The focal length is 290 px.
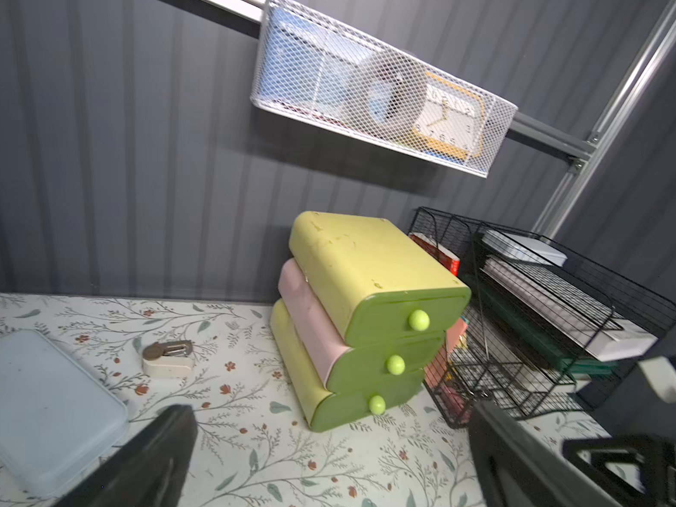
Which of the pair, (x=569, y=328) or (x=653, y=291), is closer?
(x=569, y=328)

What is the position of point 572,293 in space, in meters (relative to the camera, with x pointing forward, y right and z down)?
(0.639, 0.501, 0.080)

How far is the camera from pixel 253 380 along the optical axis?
440mm

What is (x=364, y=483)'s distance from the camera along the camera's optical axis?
1.202 ft

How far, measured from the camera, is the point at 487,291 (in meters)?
0.693

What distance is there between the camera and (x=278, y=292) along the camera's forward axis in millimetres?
634

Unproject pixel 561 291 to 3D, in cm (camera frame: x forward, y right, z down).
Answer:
(61.9, 46.4, 7.4)

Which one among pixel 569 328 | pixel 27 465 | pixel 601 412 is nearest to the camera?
pixel 27 465

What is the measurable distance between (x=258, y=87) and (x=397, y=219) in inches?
15.31

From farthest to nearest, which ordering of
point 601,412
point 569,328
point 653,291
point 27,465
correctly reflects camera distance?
point 601,412
point 653,291
point 569,328
point 27,465

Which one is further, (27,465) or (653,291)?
(653,291)

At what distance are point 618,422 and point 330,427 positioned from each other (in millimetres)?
643

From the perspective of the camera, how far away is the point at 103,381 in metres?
0.368

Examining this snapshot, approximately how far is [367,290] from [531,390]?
1.629 feet

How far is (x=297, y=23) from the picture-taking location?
0.342 meters

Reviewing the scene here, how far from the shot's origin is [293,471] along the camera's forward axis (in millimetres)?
352

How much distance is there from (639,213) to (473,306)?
1.239 feet

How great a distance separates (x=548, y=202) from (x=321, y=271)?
0.717m

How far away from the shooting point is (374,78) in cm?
38.5

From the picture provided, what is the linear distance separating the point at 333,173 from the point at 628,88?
682 millimetres

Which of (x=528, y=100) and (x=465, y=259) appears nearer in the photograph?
(x=528, y=100)

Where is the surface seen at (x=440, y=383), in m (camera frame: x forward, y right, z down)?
(0.511, 0.178, 0.212)

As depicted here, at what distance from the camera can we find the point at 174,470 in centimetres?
8.3
